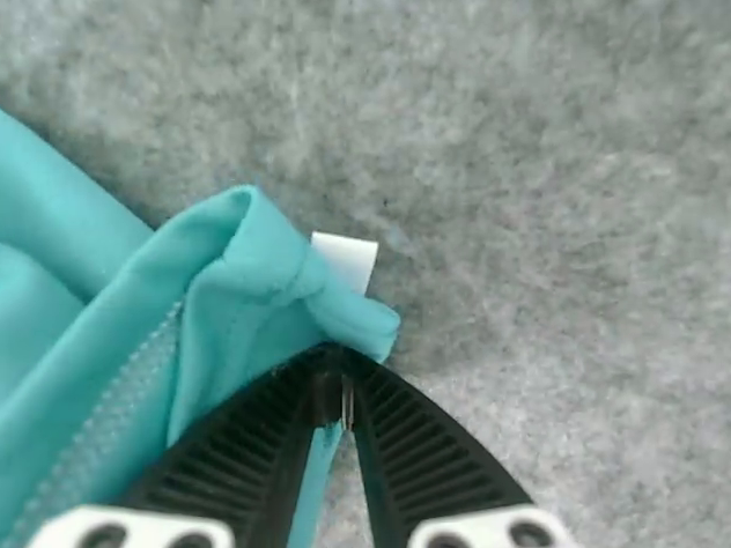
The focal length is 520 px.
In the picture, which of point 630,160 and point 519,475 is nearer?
point 630,160

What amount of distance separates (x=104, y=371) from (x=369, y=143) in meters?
0.062

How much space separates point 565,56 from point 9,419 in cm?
10.9

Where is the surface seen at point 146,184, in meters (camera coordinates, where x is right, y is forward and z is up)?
(-0.045, 0.108, 0.018)

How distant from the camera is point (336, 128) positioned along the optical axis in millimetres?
102

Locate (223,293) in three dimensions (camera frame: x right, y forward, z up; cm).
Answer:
(-2.4, 8.9, -0.3)

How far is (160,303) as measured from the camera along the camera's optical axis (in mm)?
88

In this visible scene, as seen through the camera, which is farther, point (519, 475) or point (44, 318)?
point (519, 475)

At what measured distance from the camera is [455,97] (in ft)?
0.324

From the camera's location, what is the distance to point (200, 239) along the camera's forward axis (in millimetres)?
87

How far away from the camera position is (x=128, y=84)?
102 millimetres

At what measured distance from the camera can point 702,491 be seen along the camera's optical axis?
12.5cm

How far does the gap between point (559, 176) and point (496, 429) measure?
60 mm

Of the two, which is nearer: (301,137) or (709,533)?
(301,137)

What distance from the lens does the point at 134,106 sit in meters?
0.103

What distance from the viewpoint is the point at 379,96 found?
0.099 m

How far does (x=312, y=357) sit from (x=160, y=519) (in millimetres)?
45

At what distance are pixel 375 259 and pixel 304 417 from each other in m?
0.035

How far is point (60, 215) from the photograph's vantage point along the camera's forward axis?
97 millimetres

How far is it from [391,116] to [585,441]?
0.286ft

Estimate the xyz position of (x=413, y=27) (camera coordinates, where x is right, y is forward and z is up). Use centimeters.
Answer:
(0.9, 9.5, 4.5)
